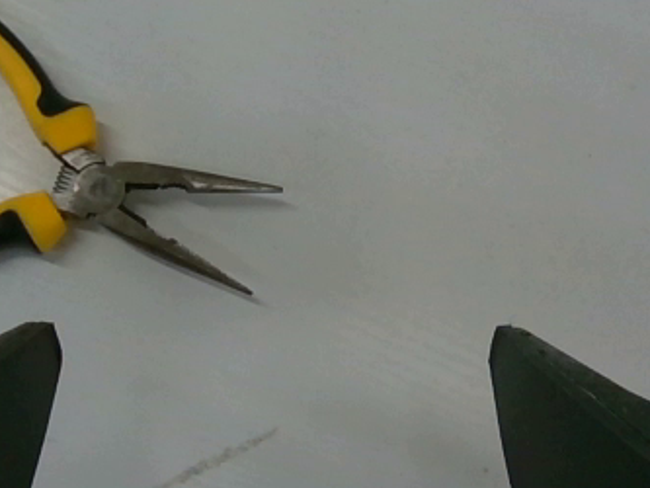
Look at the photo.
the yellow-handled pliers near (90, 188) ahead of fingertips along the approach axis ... 8.5 cm
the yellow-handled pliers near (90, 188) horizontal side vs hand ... Left
